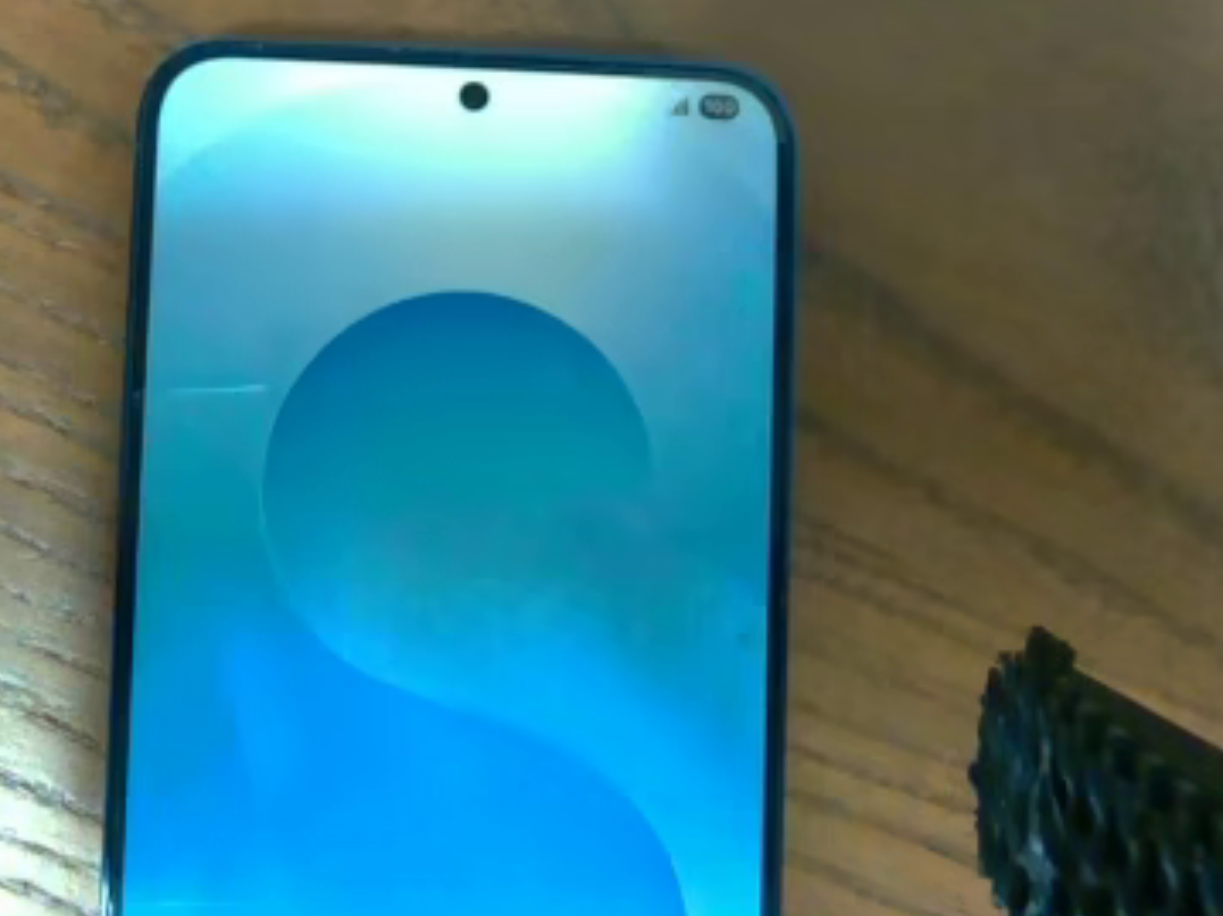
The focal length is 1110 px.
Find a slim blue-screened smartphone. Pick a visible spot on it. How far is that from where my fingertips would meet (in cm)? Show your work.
Where the fingertips would meet: pixel (450, 712), depth ≈ 9.5 cm
Slim blue-screened smartphone: pixel (447, 624), depth ≈ 12.6 cm
Forward = object depth − fingertip depth = 12.6 − 9.5 = 3.1 cm
Right of the fingertips ≈ -0.1 cm
Down from the fingertips ≈ 0.1 cm
Total distance = √(forward² + right² + down²) = √(3.1² + (-0.1)² + 0.1²) = 3.1 cm
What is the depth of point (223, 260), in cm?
12.7
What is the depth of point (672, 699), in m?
0.126
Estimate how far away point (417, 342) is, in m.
0.127
